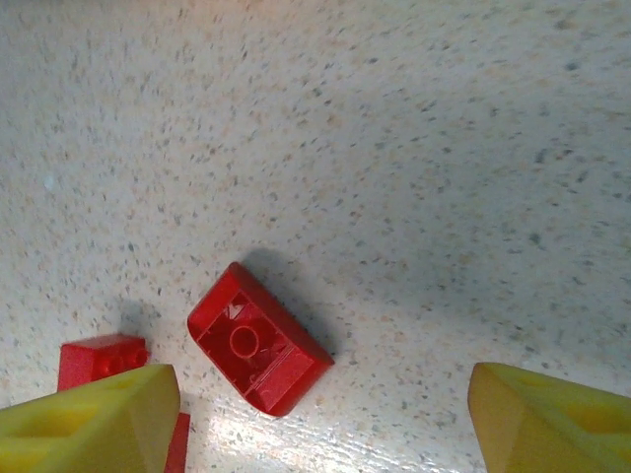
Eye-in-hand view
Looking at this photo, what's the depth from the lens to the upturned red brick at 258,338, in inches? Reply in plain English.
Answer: The camera sees the upturned red brick at 258,338 at a depth of 6.1in.
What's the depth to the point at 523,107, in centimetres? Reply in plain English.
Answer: The camera is separated from the point at 523,107 by 15.1cm.
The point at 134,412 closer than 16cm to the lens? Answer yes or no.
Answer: yes
